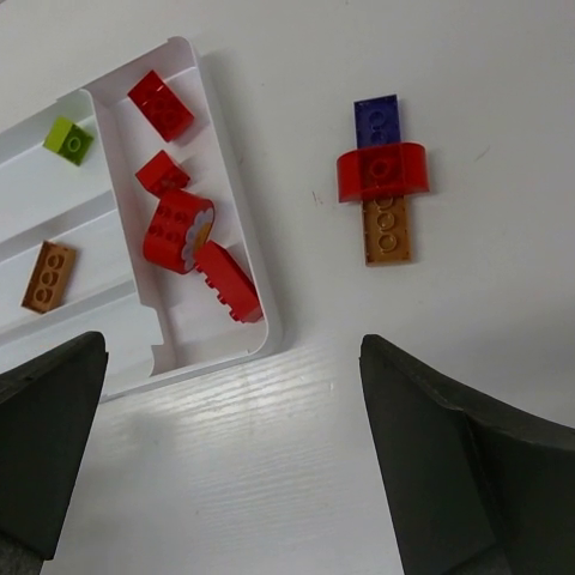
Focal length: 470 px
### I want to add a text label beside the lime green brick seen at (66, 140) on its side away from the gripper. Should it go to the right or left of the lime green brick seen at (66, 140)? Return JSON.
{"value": "left"}

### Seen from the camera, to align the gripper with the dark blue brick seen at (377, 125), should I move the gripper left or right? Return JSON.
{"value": "right"}

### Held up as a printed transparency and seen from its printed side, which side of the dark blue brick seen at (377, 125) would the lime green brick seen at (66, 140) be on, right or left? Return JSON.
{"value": "left"}

